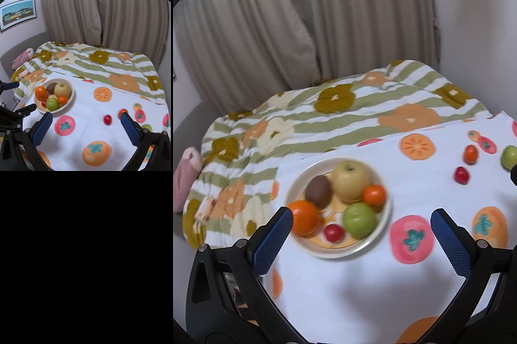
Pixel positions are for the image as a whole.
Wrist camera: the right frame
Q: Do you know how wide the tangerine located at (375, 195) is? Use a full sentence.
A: A gripper closing on the tangerine located at (375, 195) needs an opening of about 3.8cm.
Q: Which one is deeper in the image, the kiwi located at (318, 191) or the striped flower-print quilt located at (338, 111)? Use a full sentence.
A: Of the striped flower-print quilt located at (338, 111) and the kiwi located at (318, 191), the more distant from the viewpoint is the striped flower-print quilt.
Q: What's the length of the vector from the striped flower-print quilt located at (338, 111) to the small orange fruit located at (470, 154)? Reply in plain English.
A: Straight-line distance, the striped flower-print quilt located at (338, 111) to the small orange fruit located at (470, 154): 70.6cm.
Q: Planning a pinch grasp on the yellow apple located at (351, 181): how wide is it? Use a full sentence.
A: The span of the yellow apple located at (351, 181) from edge to edge is 5.9cm.
